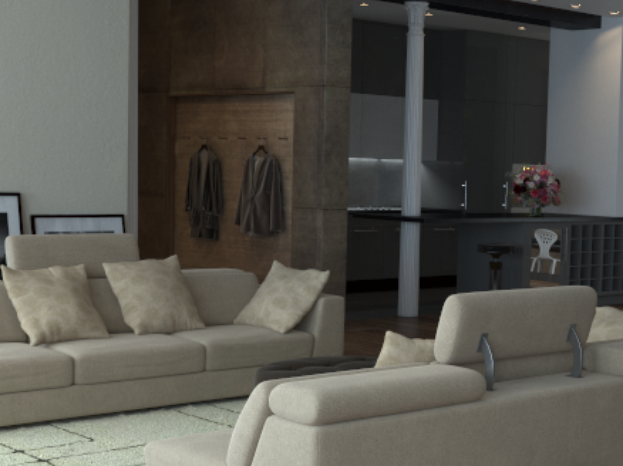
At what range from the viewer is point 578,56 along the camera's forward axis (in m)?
13.2

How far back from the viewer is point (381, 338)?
33.4 ft

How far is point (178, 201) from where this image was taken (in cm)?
1234

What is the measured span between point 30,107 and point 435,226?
21.3ft

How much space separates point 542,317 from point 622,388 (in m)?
0.44

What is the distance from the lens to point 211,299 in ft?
25.8

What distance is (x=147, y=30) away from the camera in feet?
41.1

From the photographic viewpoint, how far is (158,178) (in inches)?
489

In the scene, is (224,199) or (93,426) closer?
(93,426)

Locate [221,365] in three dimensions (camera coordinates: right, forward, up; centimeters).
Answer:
(-50, 724, -75)

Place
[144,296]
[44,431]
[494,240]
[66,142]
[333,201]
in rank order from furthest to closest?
[494,240], [333,201], [66,142], [144,296], [44,431]

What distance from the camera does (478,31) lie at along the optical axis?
48.0 ft

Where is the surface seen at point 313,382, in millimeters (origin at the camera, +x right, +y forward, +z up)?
(8, 4054, -480)

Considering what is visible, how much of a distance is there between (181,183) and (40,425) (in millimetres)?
5846

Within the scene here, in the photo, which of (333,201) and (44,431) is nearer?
(44,431)

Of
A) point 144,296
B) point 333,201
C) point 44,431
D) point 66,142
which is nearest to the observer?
point 44,431

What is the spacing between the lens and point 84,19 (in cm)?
907

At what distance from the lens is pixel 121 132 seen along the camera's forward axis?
30.5ft

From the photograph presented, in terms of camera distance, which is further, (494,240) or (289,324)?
(494,240)

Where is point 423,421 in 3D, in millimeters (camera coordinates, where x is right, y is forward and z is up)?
(369, 4160, -626)

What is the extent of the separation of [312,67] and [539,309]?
6.08 metres

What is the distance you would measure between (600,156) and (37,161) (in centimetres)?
634

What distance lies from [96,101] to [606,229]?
6046 mm
